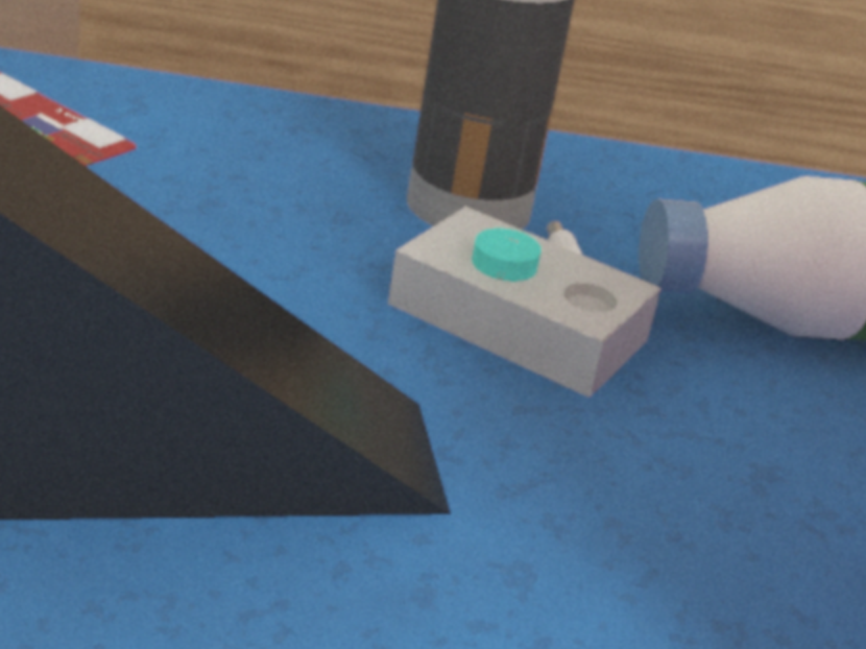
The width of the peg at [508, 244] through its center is 21 mm.
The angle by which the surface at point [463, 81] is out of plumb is 0°.
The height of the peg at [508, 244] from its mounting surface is 7 mm.
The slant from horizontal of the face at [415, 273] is 90°.
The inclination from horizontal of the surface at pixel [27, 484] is 90°.
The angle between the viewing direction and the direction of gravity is 58°.
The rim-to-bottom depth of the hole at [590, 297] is 4 mm.
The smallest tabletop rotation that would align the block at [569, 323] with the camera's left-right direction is 32°.
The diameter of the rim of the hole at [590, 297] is 17 mm.
